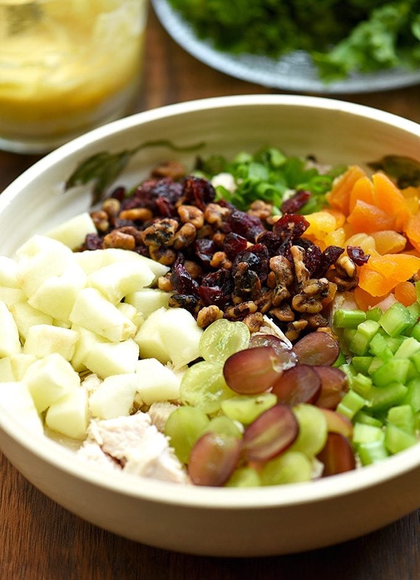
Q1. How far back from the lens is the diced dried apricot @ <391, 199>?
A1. 40.3 centimeters

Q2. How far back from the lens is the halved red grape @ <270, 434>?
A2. 32.2 centimeters

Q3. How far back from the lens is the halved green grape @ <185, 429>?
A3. 33.9 centimeters

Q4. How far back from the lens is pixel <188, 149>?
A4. 45.1 centimeters

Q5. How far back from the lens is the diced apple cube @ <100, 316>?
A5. 36.8 centimeters

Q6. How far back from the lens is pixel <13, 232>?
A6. 40.8 centimeters

